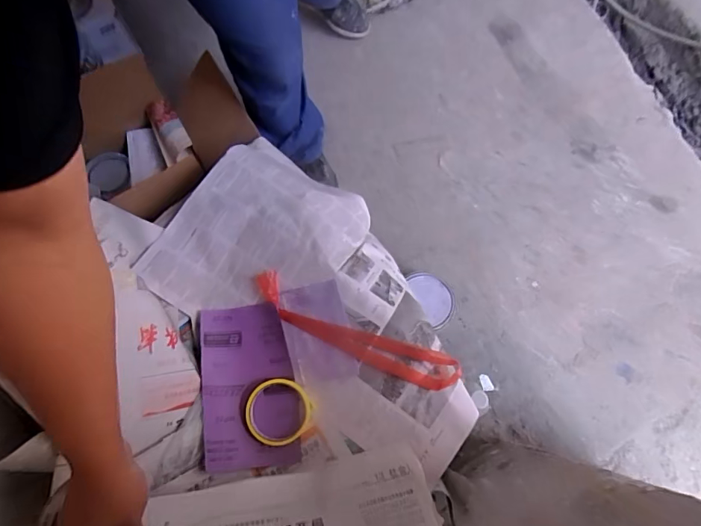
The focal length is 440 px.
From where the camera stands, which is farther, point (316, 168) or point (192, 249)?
point (316, 168)

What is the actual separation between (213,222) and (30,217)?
0.421 m

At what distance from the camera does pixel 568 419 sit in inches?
39.48

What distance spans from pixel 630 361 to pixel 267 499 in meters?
0.896

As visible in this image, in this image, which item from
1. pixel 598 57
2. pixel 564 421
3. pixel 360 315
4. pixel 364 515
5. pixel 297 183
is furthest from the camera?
pixel 598 57

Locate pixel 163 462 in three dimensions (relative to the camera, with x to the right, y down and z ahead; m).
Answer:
(-0.236, 0.251, 0.556)

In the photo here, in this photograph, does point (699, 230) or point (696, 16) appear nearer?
point (699, 230)

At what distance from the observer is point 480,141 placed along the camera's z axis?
1209mm

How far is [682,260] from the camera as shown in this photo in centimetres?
112.0

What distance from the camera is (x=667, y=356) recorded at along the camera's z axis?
3.401ft

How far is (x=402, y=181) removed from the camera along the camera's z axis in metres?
1.176

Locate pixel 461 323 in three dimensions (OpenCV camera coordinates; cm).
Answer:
(26.5, 14.5, 105.1)

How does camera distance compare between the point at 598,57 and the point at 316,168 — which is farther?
the point at 598,57

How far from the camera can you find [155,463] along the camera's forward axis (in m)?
0.551

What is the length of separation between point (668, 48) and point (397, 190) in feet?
3.505

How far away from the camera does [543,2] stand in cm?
137.3

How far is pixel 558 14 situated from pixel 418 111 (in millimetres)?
577

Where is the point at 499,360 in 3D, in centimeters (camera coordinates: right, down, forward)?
(35.0, 22.8, 103.4)

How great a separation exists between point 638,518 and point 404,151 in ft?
3.110

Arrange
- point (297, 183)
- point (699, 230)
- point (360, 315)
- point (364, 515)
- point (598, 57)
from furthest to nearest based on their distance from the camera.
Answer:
point (598, 57) > point (699, 230) > point (297, 183) > point (360, 315) > point (364, 515)

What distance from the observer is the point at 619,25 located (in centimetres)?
152.4

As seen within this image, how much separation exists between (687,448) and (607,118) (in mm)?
856

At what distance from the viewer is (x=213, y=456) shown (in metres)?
0.585
